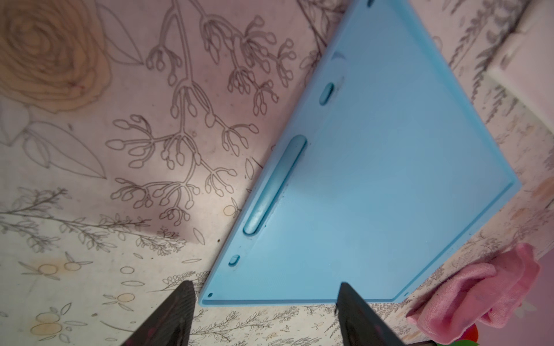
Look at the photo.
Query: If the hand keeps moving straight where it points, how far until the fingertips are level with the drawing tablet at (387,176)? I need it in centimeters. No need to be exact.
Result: About 6 cm
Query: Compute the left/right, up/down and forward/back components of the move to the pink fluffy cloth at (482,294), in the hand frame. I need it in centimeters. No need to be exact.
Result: Right by 33 cm; down by 20 cm; forward by 13 cm
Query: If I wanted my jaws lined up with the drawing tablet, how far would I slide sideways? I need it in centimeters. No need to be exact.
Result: Right by 8 cm
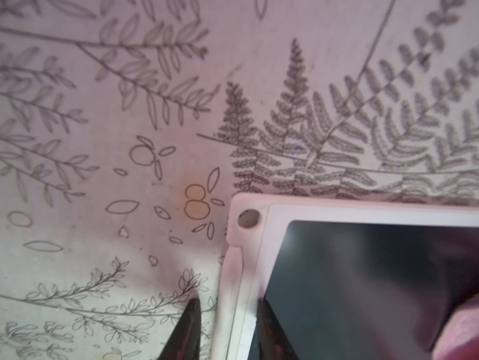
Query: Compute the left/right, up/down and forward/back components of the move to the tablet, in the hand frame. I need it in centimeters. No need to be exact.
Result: Right by 6 cm; up by 1 cm; forward by 0 cm
